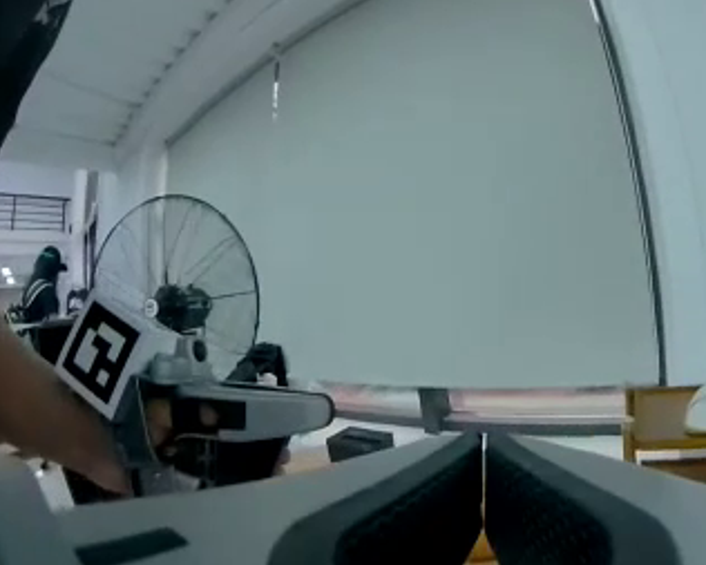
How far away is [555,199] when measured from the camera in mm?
947

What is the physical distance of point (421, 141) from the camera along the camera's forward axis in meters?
1.29

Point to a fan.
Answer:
(173, 291)

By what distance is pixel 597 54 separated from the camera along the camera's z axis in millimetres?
811

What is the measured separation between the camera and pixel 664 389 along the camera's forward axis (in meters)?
0.58

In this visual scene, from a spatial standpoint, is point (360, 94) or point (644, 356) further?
point (360, 94)

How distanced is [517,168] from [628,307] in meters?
0.61

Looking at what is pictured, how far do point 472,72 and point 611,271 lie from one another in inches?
36.28

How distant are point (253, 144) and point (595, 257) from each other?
6.526ft

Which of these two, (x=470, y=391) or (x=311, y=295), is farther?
(x=311, y=295)

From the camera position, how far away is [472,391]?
134.5 cm

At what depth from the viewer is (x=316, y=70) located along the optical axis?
5.664 feet

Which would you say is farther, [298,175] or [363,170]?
[298,175]

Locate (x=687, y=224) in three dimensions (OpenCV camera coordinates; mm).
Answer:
(786, -147, 542)

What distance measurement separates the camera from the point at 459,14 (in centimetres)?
115.9

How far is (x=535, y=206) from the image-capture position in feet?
3.27

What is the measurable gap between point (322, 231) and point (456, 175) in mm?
725

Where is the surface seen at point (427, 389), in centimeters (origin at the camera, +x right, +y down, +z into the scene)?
(29.4, 45.6, 138.5)
